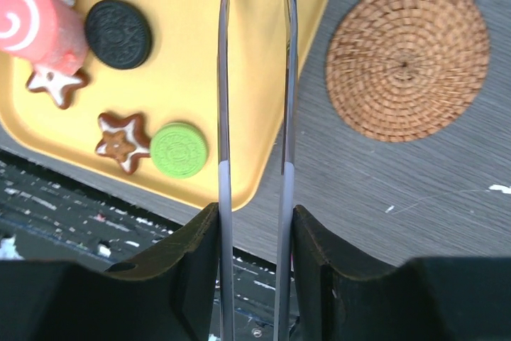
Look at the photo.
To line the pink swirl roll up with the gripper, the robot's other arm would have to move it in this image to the right.
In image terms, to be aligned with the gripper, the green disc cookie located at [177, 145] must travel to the right.
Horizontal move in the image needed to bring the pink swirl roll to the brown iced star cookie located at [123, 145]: right.
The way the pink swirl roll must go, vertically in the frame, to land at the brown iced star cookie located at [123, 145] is down.
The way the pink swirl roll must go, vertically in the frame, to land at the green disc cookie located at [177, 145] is down.
